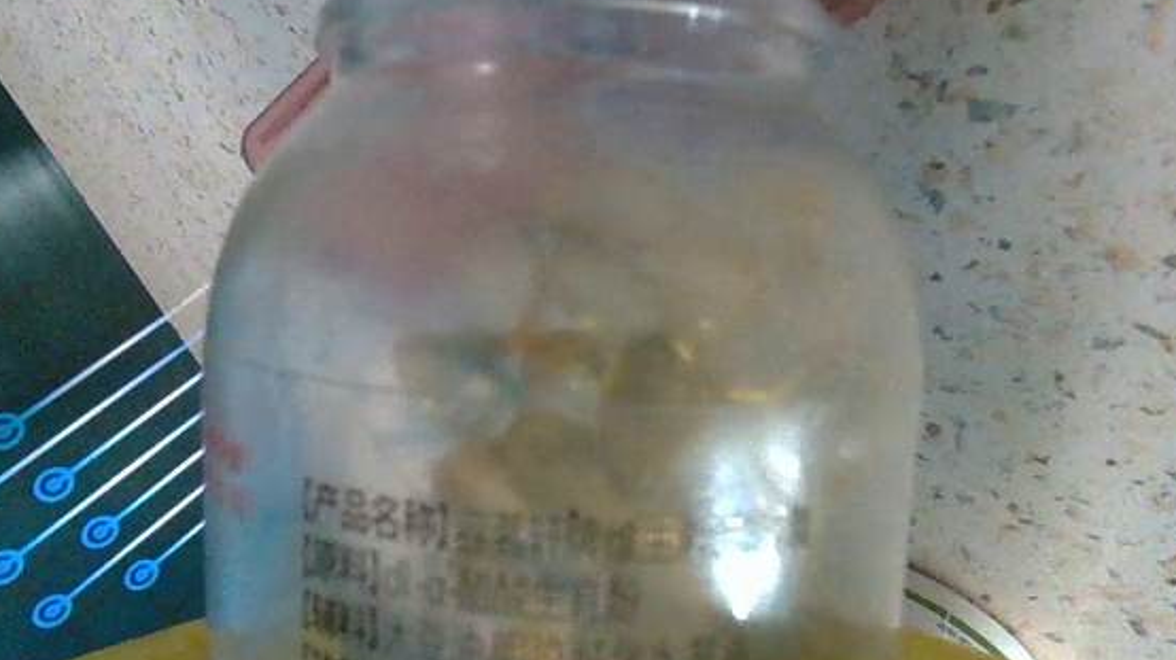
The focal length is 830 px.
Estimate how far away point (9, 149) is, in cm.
33.4
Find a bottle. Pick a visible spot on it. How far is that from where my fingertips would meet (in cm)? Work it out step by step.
Where the fingertips would meet: pixel (539, 641), depth ≈ 9.3 cm
Bottle: pixel (563, 380), depth ≈ 4.7 cm
Forward = object depth - fingertip depth = 4.7 - 9.3 = -4.6 cm
Right of the fingertips ≈ 0.1 cm
Down from the fingertips ≈ -3.2 cm
Distance = sqrt(forward^2 + right^2 + down^2) = sqrt((-4.6)^2 + 0.1^2 + (-3.2)^2) = 5.6 cm
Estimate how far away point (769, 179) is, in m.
0.055
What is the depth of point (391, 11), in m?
0.058
